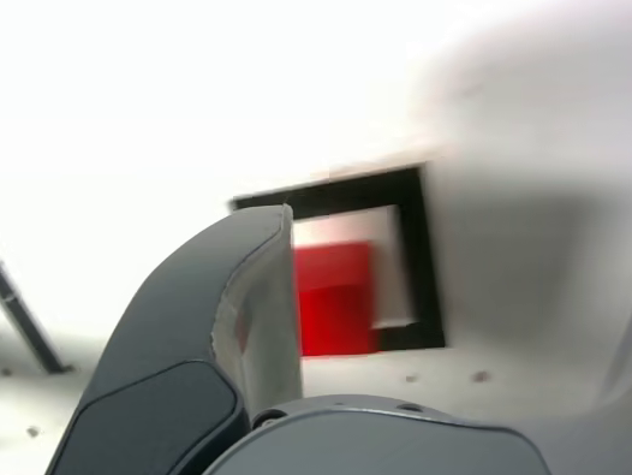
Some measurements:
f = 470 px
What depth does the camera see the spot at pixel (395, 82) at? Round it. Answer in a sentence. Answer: Measured from the camera, the spot at pixel (395, 82) is 20 centimetres away.
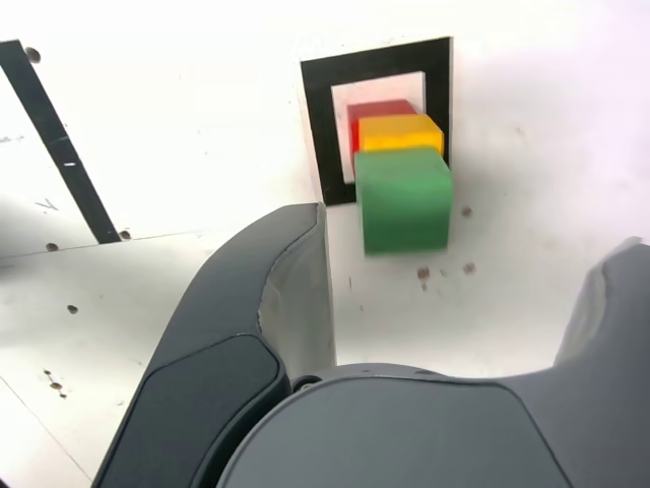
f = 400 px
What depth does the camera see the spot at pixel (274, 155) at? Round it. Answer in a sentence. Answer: Measured from the camera, the spot at pixel (274, 155) is 29 centimetres away.
